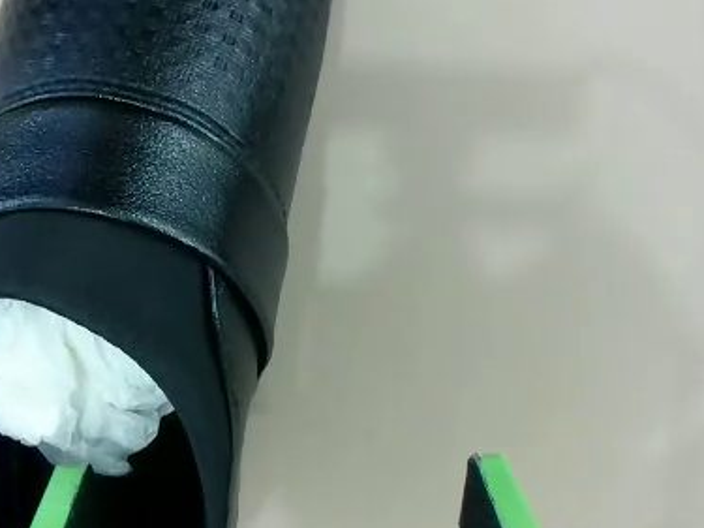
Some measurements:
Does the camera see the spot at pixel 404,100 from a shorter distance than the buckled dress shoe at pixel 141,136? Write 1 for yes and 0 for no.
0
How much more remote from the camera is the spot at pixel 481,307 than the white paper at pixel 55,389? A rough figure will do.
approx. 7 centimetres
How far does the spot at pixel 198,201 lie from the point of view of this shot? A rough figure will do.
approx. 11 centimetres
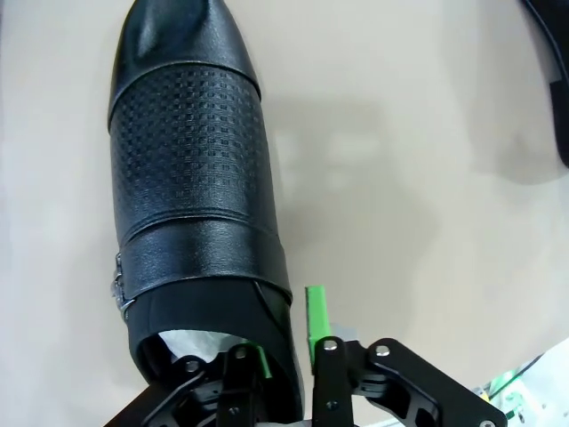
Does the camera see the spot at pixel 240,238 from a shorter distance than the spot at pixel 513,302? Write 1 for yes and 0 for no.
1
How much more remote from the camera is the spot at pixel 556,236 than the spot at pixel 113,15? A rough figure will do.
approx. 5 centimetres
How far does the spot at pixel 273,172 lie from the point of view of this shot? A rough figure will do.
approx. 18 centimetres
